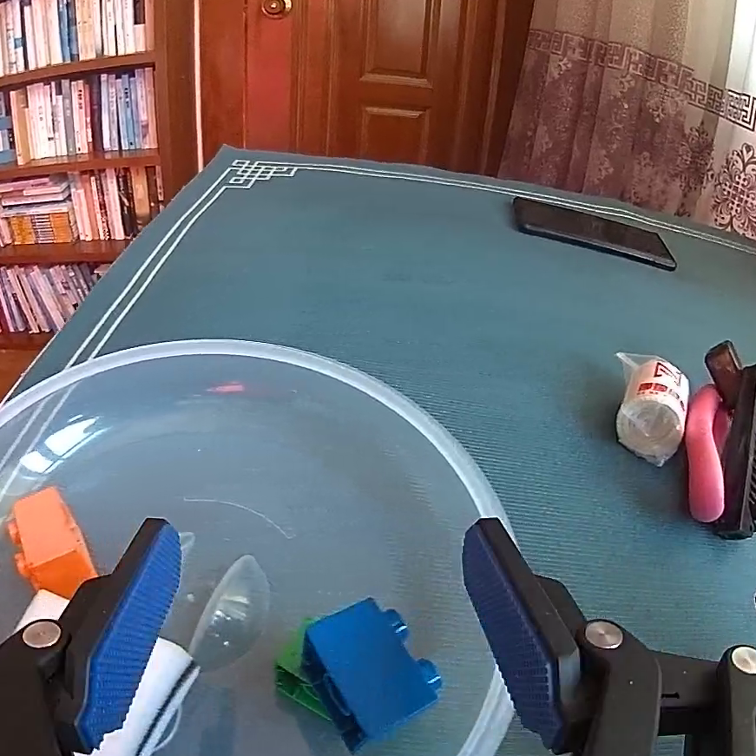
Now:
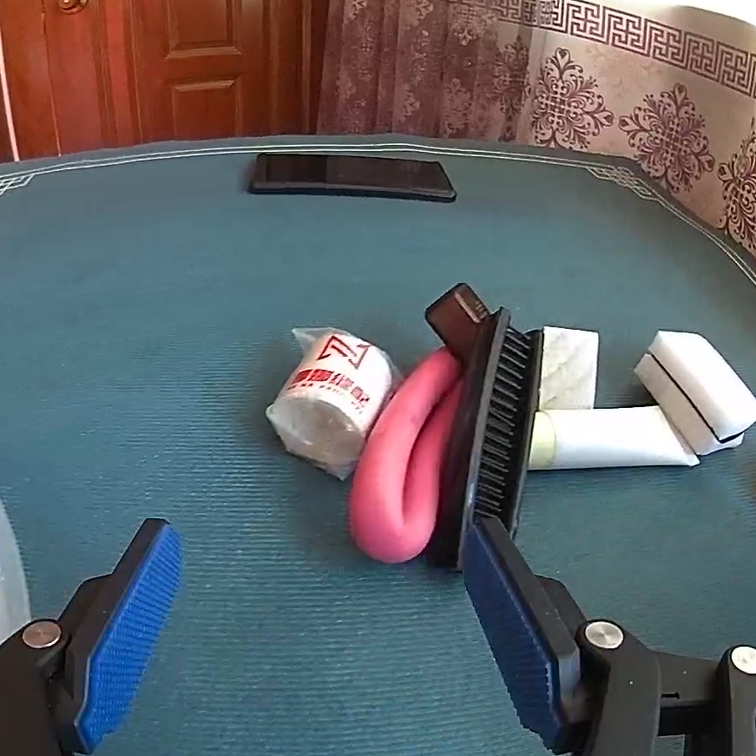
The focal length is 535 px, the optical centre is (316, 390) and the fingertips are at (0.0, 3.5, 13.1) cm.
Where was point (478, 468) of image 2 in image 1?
[751, 471]
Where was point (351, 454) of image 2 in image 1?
[671, 448]
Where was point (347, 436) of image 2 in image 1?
[674, 434]
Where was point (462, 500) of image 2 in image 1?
[741, 492]
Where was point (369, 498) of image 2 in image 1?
[704, 479]
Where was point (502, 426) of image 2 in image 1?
out of view
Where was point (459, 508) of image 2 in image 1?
[742, 492]
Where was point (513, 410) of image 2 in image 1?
out of view
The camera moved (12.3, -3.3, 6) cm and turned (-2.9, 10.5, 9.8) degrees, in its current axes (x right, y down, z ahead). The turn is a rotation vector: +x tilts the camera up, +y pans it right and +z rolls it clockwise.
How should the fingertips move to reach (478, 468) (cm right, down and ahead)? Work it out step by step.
In image 1: (751, 471)
Lens distortion: too large to triangulate
Estimated depth ≈ 17.3 cm
Right of the camera ≈ 5.4 cm
Down from the camera ≈ 2.6 cm
Offset = (right, down, depth) − fingertips = (5.4, 2.6, 17.3) − (0.0, 3.5, 13.1) = (5.4, -0.9, 4.2) cm
Would closing now pinch that exact spot? no
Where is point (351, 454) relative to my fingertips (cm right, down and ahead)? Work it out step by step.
In image 1: (671, 448)
Lens distortion: too large to triangulate
Estimated depth ≈ 19.5 cm
Right of the camera = (x − centre x) × depth / focal length = (351 − 316) × 19.5 / 535 = 1.3 cm
Down from the camera = (y − centre y) × depth / focal length = (454 − 390) × 19.5 / 535 = 2.3 cm
Offset = (right, down, depth) − fingertips = (1.3, 2.3, 19.5) − (0.0, 3.5, 13.1) = (1.3, -1.2, 6.4) cm
Would closing now pinch that exact spot? no
